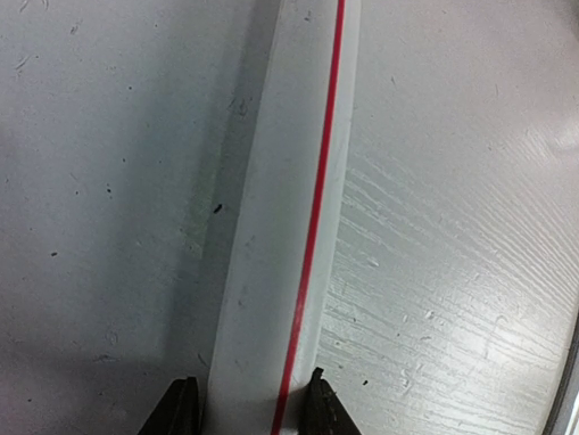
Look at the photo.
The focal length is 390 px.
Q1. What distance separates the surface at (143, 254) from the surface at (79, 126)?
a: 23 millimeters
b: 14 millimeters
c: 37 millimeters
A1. c

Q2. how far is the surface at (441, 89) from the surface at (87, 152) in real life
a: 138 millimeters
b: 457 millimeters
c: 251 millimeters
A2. a

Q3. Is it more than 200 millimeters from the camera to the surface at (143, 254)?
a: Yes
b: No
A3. b

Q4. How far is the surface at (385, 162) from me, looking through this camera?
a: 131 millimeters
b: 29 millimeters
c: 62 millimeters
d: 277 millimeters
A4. a

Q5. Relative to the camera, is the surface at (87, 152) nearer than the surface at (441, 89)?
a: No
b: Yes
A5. b

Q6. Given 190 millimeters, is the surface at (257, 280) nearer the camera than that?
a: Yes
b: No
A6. a

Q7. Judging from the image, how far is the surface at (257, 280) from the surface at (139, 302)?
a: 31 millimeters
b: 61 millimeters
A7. a

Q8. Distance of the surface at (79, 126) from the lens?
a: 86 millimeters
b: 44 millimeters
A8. a

